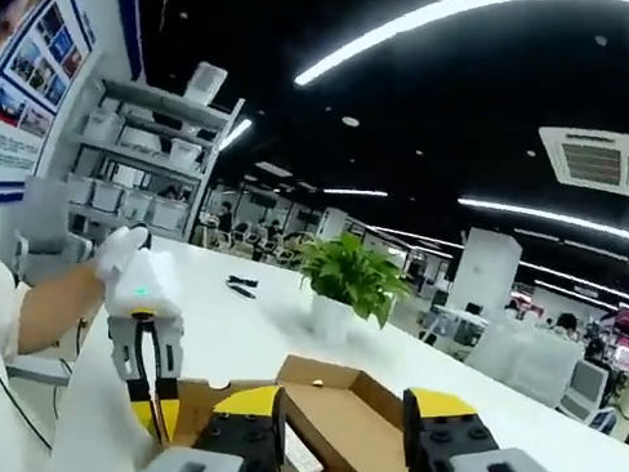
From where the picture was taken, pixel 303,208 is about 5.647 m away.
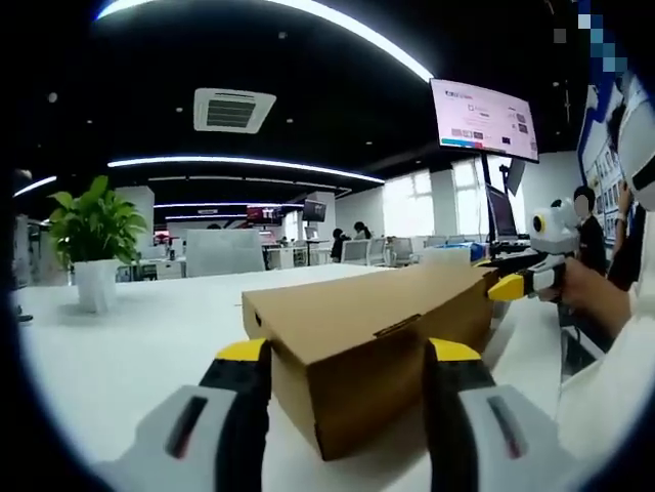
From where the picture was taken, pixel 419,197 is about 5.194 m away.
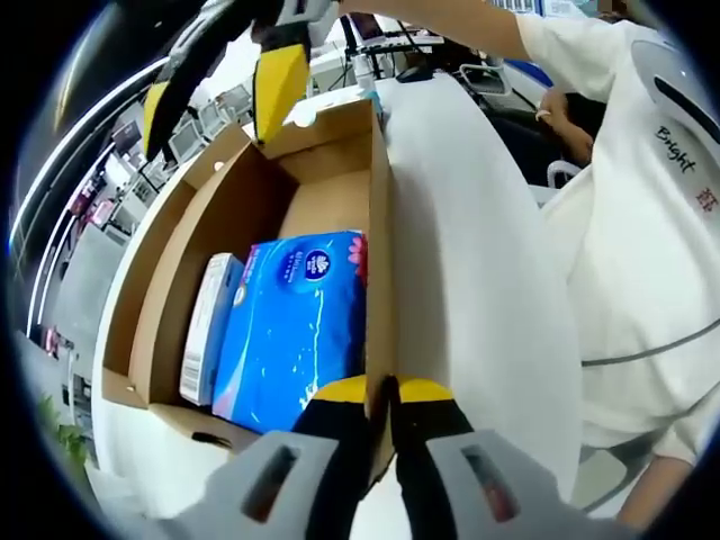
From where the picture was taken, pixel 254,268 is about 0.155 m away.
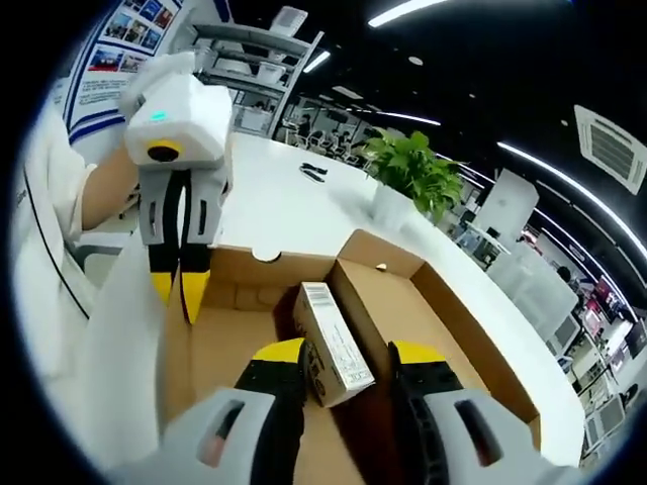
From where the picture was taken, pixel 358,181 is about 1.267 m away.
